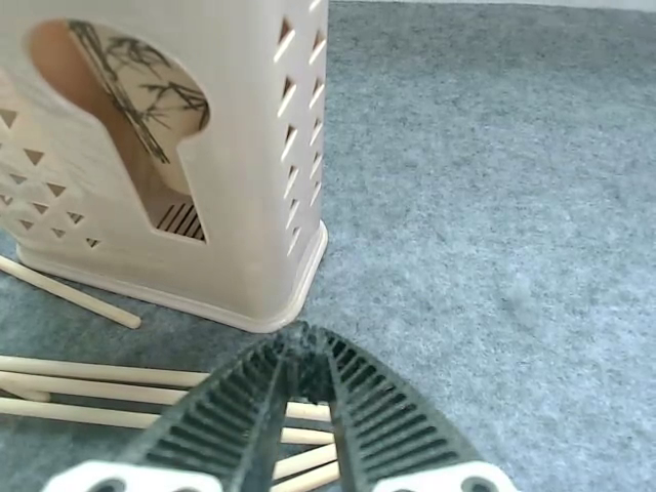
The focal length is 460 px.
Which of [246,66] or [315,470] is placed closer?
[246,66]

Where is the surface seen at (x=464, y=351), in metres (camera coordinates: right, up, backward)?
(0.054, -0.045, -0.201)

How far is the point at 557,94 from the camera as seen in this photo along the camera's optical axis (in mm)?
324

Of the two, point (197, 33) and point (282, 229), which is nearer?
point (197, 33)

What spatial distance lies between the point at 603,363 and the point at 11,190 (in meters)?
0.246

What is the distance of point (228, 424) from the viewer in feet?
0.272

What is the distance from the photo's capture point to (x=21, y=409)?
174mm

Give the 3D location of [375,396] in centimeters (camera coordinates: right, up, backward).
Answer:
(0.7, -3.0, -9.3)

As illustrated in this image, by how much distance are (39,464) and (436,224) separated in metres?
0.199

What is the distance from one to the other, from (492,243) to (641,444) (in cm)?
10.6

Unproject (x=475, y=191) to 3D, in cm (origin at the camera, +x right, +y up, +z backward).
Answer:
(7.6, 3.1, -26.2)

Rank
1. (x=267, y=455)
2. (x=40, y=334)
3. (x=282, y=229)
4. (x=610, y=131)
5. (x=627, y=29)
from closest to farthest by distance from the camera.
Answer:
(x=267, y=455)
(x=282, y=229)
(x=40, y=334)
(x=610, y=131)
(x=627, y=29)

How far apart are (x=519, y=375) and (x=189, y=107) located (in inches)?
6.44

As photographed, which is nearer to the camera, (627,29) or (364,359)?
(364,359)

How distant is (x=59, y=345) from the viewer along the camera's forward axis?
0.640 feet

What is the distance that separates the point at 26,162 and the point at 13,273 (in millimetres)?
87

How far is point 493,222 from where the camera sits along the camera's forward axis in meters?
0.248

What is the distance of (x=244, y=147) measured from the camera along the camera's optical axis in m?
0.123

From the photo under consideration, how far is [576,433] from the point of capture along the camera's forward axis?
181 mm

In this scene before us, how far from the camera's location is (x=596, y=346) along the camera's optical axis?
0.671 ft

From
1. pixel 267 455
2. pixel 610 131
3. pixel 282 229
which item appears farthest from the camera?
pixel 610 131

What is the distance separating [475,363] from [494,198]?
10.2 cm

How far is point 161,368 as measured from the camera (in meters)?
0.191
